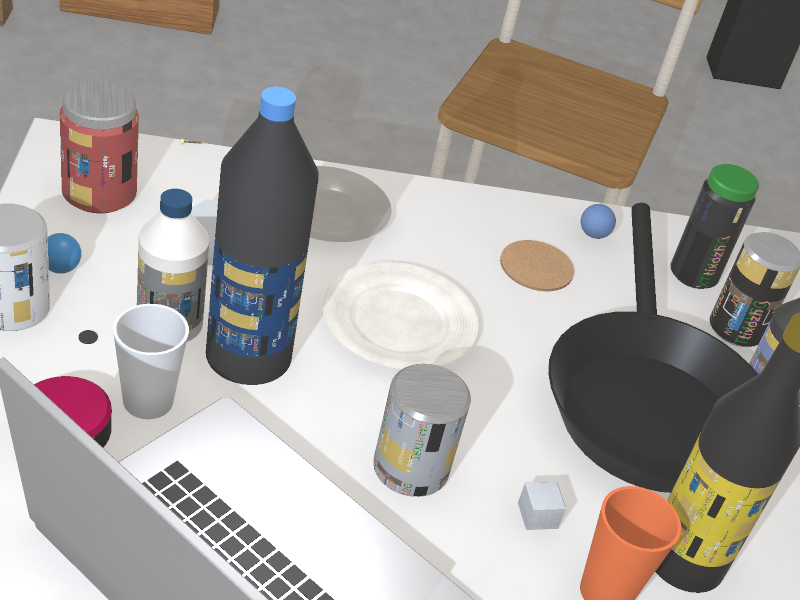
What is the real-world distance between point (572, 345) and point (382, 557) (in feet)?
1.14

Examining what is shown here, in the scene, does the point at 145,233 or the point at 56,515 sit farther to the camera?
the point at 145,233

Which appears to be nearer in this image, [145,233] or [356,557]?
[356,557]

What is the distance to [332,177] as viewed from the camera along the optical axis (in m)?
1.47

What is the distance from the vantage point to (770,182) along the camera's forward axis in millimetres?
3426

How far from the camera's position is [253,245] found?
3.549 feet

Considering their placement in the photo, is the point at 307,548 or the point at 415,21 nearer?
the point at 307,548

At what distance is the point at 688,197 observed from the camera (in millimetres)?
3299

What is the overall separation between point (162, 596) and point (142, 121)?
2.40 meters

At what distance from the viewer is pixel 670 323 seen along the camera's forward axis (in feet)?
4.32

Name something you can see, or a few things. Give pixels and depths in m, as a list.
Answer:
- pan [641,381]: 1.293 m
- jar [99,146]: 1.292 m

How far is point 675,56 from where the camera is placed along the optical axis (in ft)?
8.81

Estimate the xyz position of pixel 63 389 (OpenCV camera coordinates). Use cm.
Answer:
(-31.1, 8.3, 110.8)

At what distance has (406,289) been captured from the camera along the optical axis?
1.34 meters

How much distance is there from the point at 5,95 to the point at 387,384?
2.23m

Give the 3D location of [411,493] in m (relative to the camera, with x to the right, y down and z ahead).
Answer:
(0.011, 0.180, 1.119)

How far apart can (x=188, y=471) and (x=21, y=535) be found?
0.503 feet

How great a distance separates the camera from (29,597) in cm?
98.2
